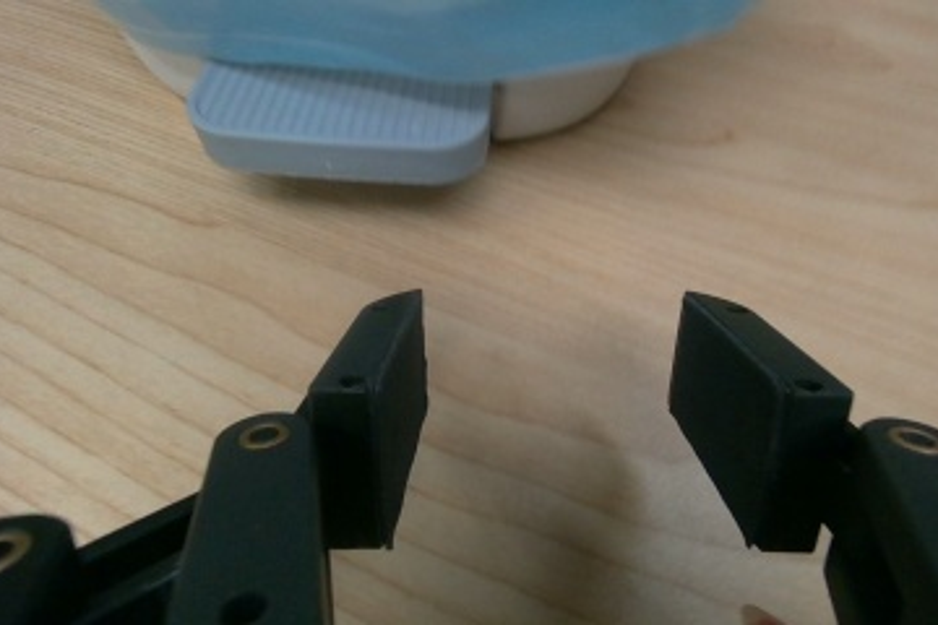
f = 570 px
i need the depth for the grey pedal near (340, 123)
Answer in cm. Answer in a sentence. It's 12.2 centimetres away.
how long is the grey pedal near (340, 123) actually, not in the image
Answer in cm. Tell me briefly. Approximately 6.3 centimetres.
